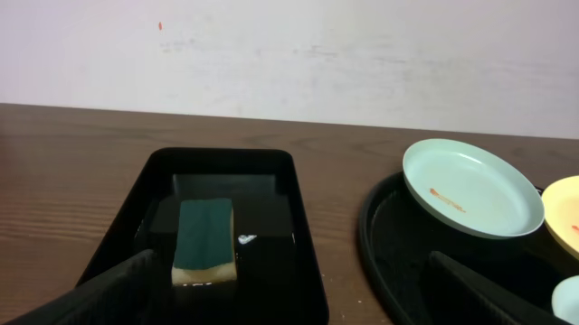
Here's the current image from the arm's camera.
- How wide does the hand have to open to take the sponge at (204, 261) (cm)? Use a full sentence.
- The sponge at (204, 261) measures 5.3 centimeters across.
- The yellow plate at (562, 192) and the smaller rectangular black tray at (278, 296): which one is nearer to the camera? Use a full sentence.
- Measured from the camera, the closer of the yellow plate at (562, 192) and the smaller rectangular black tray at (278, 296) is the smaller rectangular black tray.
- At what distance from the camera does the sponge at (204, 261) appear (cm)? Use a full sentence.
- The distance from the camera to the sponge at (204, 261) is 26.7 centimeters.
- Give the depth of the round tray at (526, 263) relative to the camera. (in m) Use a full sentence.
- The camera sees the round tray at (526, 263) at a depth of 0.323 meters.
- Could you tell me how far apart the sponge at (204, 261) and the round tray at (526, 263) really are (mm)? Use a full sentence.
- The distance of the sponge at (204, 261) from the round tray at (526, 263) is about 346 millimeters.
